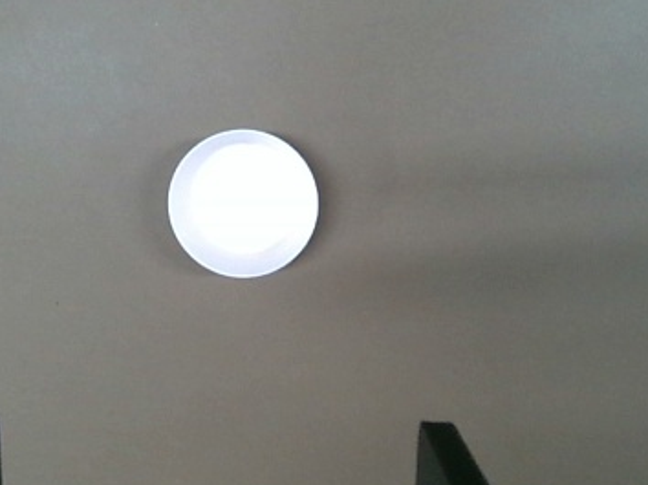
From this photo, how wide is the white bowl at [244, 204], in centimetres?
12.7 cm

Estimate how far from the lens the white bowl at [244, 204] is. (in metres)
0.604 m

